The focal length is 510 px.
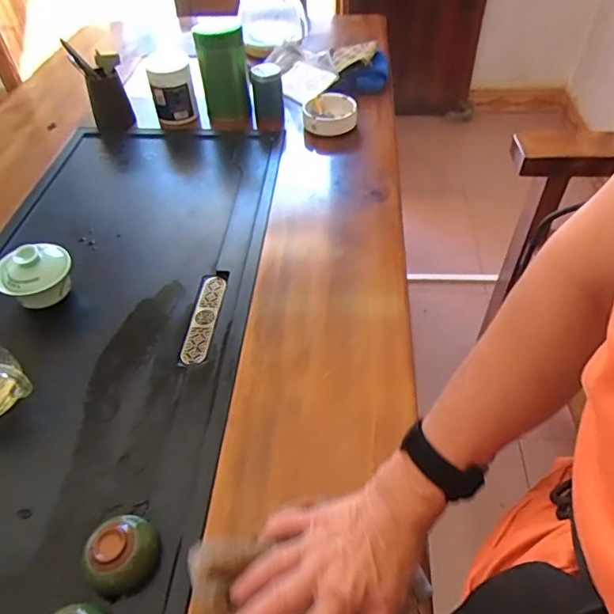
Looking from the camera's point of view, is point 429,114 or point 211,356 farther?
point 429,114

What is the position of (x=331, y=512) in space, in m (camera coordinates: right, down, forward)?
(0.021, 0.174, 0.432)

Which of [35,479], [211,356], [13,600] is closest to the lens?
[13,600]

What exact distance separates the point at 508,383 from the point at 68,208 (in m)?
0.715

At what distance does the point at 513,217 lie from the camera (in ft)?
7.096

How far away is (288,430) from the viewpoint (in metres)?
0.532

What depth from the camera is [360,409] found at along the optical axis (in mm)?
545

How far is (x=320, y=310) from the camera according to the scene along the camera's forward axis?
0.654 metres

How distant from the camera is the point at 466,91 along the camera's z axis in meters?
2.485

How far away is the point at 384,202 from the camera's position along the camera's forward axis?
2.584ft

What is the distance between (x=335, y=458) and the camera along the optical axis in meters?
0.510

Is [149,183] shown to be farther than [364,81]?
No

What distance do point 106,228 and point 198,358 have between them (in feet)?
0.994

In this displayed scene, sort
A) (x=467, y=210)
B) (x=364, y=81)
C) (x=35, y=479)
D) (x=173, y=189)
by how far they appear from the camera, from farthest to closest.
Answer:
(x=467, y=210)
(x=364, y=81)
(x=173, y=189)
(x=35, y=479)

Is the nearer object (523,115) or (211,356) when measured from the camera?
(211,356)

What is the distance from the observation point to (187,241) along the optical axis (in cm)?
75.4

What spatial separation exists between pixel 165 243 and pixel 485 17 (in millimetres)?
2226

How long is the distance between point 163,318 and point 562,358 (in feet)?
1.626

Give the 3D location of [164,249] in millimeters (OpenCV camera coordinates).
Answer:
(-206, -83, 736)

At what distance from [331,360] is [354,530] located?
0.227 metres

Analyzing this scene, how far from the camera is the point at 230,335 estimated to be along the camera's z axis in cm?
63.8

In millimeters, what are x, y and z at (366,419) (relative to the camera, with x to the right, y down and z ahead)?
(63, 118, 535)

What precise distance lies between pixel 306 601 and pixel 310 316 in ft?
1.104
